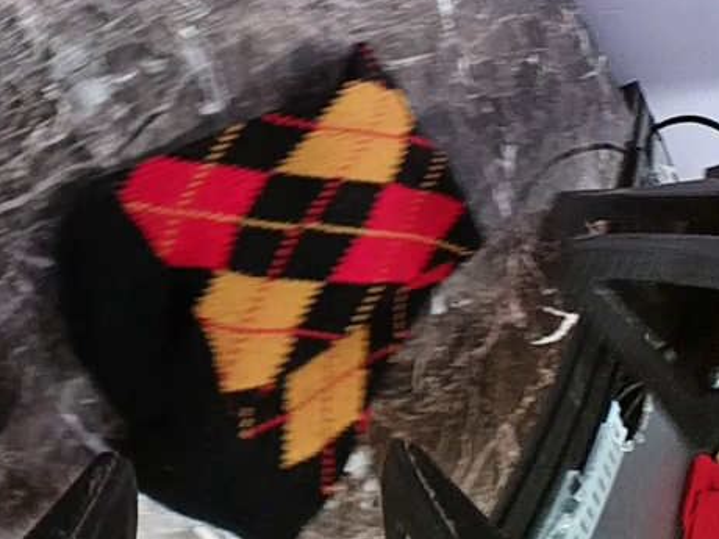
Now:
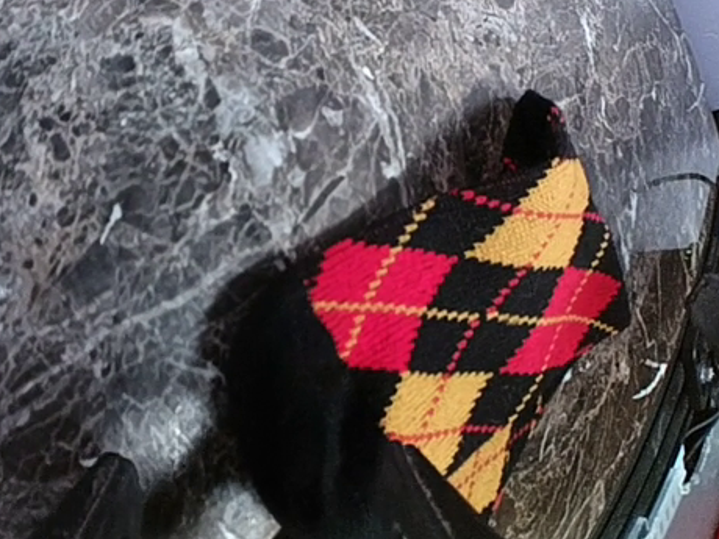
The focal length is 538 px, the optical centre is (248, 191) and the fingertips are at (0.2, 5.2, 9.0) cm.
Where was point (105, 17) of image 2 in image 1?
out of view
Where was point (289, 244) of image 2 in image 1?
[112, 162]
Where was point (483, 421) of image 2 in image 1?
[319, 327]
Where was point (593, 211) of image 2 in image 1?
[420, 137]
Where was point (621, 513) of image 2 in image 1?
[544, 463]
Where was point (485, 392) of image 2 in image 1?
[317, 300]
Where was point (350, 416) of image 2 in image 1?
[170, 306]
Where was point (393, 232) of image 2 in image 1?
[202, 150]
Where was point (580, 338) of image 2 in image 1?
[426, 257]
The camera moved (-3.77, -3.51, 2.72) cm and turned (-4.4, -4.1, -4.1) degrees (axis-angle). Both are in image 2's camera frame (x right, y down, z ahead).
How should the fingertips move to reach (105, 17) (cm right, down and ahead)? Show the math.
Same point in image 1: out of view, so can't triangulate
Estimated depth ~ 11.2 cm
Right of the camera ~ -3.2 cm
Down from the camera ~ -3.8 cm
From the fingertips = (right, down, depth) - fingertips = (-3.2, -3.8, 11.2) - (0.2, 5.2, 9.0) = (-3.4, -9.0, 2.2) cm
Between the fingers? no
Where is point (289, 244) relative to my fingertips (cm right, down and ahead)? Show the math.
Same point in image 1: (112, 162)
Lens distortion: small
Without the rotation = (112, 162) rotated by (4.4, 4.1, 4.1) degrees = (155, 113)
Parallax in x = 155 - 289 = -134 px
Pixels from centre = 155 - 248 = -93 px
Depth = (focal length * move right - pixels from centre * move ahead) / parallax = (538 * (-3.77) - (-93) * 2.72) / (-134) = (-2028.26 - (-252.96)) / (-134) = -1775.3 / (-134) = 13.2 cm
Right of the camera = (x - centre x) * depth / focal length = (289 - 248) * 13.2 / 538 = 1.0 cm
Down from the camera = (y - centre y) * depth / focal length = (244 - 191) * 13.2 / 538 = 1.3 cm
From the fingertips = (right, down, depth) - fingertips = (1.0, 1.3, 13.2) - (0.2, 5.2, 9.0) = (0.8, -3.9, 4.2) cm
Between the fingers? no
